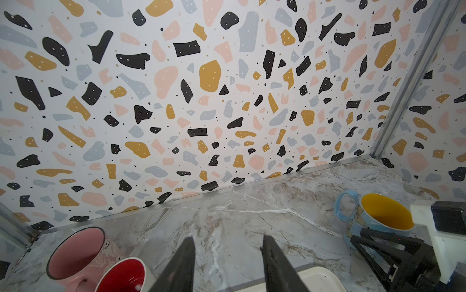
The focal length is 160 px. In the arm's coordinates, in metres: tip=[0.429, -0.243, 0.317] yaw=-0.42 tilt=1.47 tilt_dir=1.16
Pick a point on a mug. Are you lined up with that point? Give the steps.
Mug: pixel (383, 212)
Going straight down, the gripper lands: below the picture
Error right in the picture ≈ 0.321 m
Error up in the picture ≈ 0.177 m
Picture right, in the arm's axes = (cos(yaw), sin(yaw)) = (cos(-0.42), sin(-0.42)) = (0.913, -0.408)
Picture up, in the arm's axes = (-sin(yaw), cos(yaw)) = (0.408, 0.913)
Move = error right × picture right + error up × picture up = 0.321 × (0.913, -0.408) + 0.177 × (0.408, 0.913) = (0.365, 0.031) m
New position = tip + move = (0.429, -0.243) + (0.365, 0.031) = (0.794, -0.212) m
Distance to move = √(0.365² + 0.031²) = 0.366 m
Lined up (within 0.02 m)? 0.366 ≥ 0.02, so no
